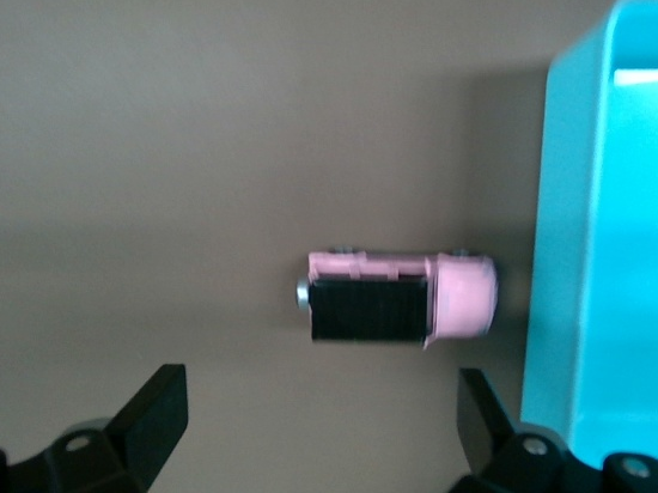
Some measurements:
tool tip to the turquoise bin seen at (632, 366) along axis - 0.140 meters
